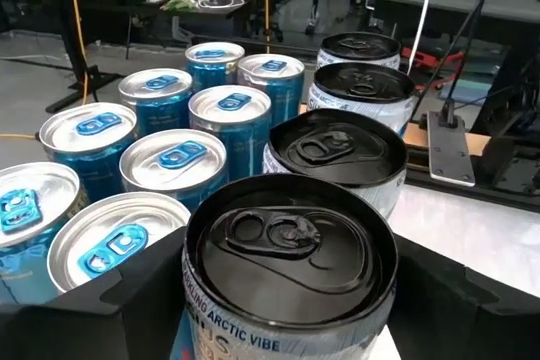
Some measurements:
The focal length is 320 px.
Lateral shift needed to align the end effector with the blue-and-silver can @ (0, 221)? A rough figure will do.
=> 0.11 m to the left
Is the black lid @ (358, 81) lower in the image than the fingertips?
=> no
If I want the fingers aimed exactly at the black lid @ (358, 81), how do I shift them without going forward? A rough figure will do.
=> 0.05 m to the right, 0.05 m up
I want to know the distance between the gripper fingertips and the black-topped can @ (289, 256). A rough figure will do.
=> 0.03 m
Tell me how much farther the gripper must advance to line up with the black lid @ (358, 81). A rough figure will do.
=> 0.09 m
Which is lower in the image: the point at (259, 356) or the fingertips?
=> the point at (259, 356)
